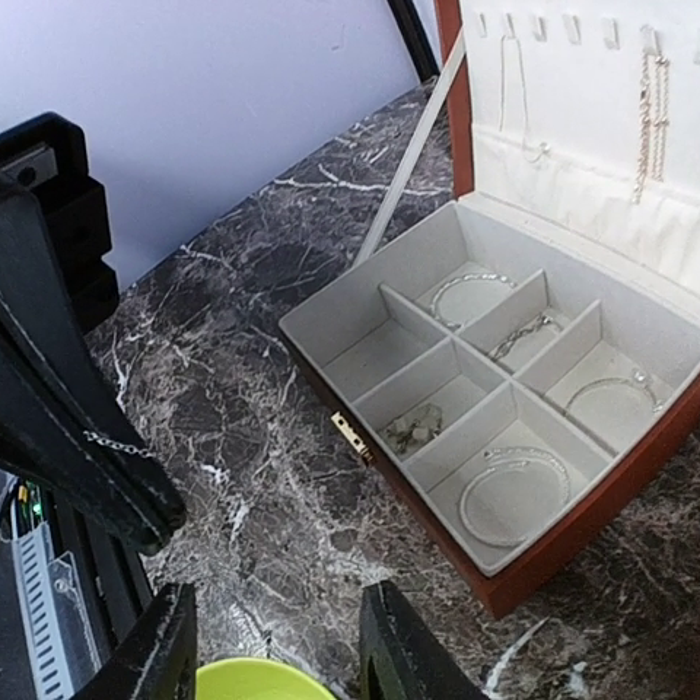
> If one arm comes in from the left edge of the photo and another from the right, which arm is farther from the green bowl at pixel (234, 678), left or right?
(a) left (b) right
(b)
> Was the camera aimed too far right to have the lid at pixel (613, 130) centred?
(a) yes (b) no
(b)
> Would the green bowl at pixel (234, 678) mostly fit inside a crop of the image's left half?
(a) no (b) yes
(b)
